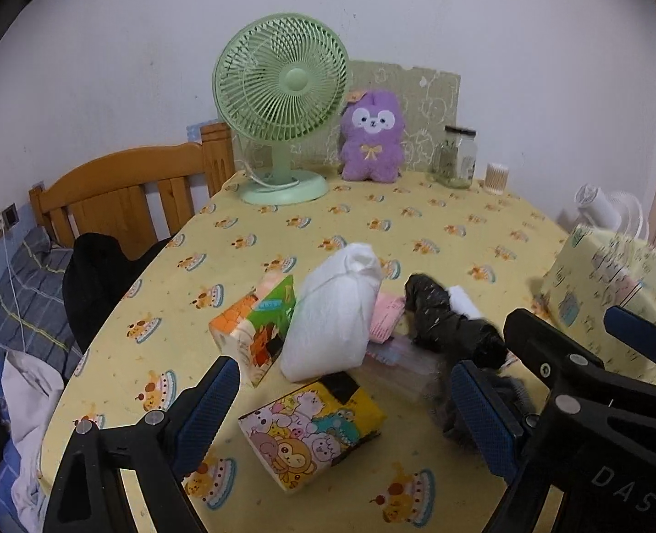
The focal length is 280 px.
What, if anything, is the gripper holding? The gripper is not holding anything.
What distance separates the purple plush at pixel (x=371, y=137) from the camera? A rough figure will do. 0.54 m.
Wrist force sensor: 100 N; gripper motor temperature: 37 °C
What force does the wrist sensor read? 100 N
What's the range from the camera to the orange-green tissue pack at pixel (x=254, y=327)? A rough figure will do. 0.17 m.
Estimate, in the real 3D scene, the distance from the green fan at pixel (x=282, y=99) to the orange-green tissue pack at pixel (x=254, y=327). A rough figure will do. 0.33 m.
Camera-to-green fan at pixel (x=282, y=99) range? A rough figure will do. 0.35 m.
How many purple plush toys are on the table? One
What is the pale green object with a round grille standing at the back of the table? An electric fan
